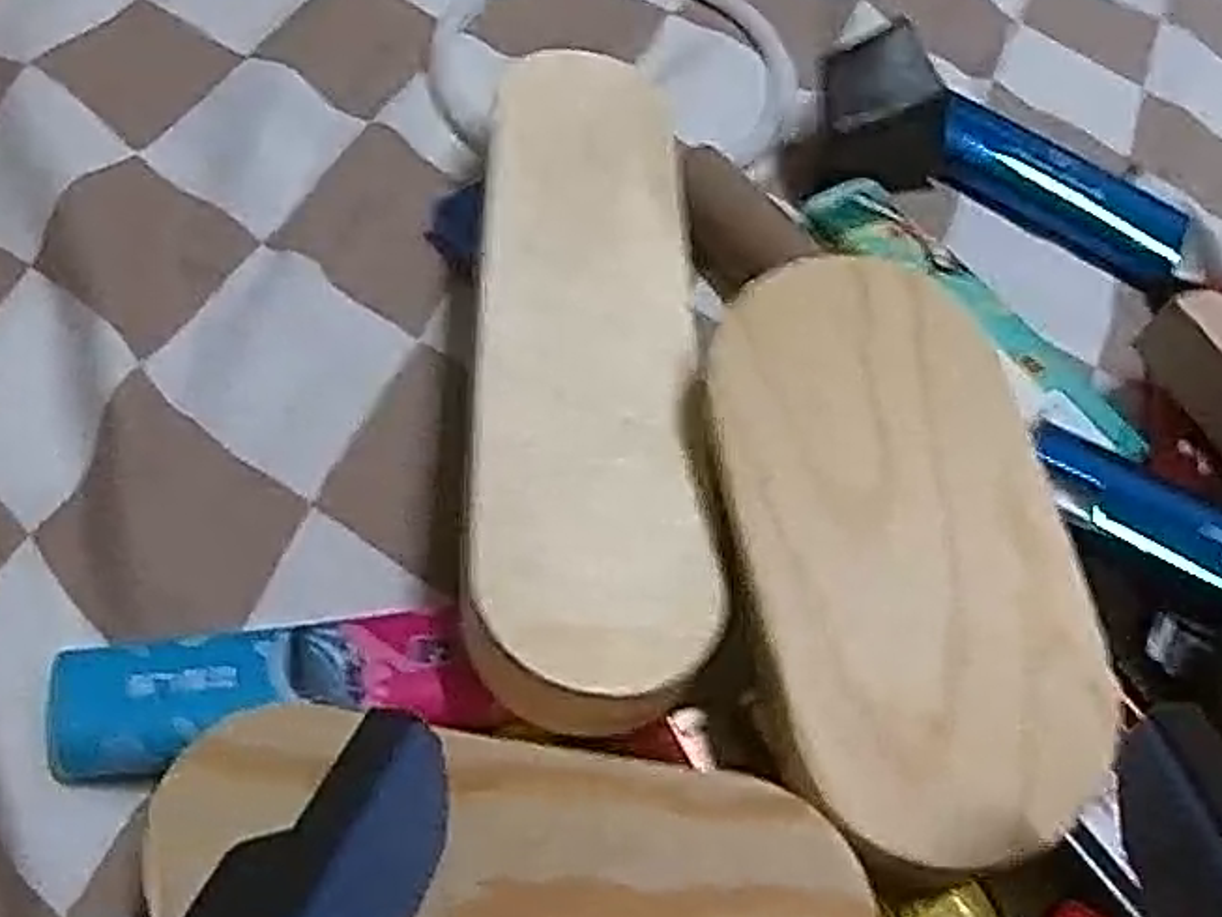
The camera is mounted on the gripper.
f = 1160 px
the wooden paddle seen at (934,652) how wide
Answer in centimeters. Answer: 4.4 centimeters
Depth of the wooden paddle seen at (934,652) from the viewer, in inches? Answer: 5.7 inches
